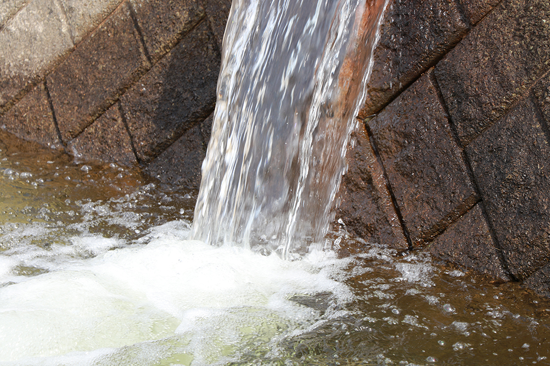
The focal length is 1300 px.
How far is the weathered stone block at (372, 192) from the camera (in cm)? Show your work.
Endpoints: (357, 121), (401, 249)
Actual span ≈ 41.9 cm
Span in pixels = sqrt((401 - 357)^2 + (249 - 121)^2) = 135 px
Depth = focal length * actual span / span in pixels = 1300 * 41.9 / 135 = 403.5 cm
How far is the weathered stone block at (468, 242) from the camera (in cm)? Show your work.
Endpoints: (477, 204), (508, 280)
Actual span ≈ 24.4 cm
Span in pixels = sqrt((508 - 477)^2 + (280 - 204)^2) = 82 px
Depth = focal length * actual span / span in pixels = 1300 * 24.4 / 82 = 386.8 cm
